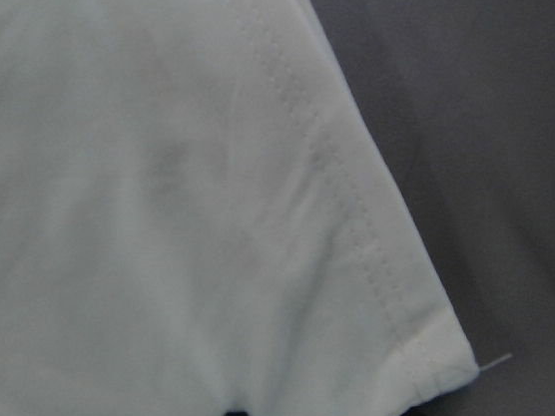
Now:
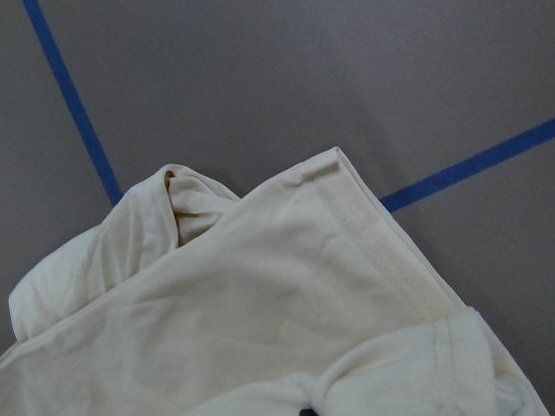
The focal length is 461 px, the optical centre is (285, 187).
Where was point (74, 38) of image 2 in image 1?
out of view
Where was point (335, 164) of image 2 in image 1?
out of view
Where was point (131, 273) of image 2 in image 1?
out of view
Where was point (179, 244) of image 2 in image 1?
out of view
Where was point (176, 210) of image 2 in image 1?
out of view
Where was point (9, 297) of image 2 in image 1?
out of view
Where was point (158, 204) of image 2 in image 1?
out of view
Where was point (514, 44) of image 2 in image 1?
out of view
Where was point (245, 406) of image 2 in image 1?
out of view
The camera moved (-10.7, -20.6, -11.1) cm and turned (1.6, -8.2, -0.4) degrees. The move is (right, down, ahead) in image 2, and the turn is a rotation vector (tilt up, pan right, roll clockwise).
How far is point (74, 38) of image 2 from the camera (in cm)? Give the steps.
Match in image 1: out of view, so can't triangulate
Depth ≈ 30.6 cm
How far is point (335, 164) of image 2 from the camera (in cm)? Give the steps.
Match in image 1: out of view, so can't triangulate
Depth ≈ 26.9 cm
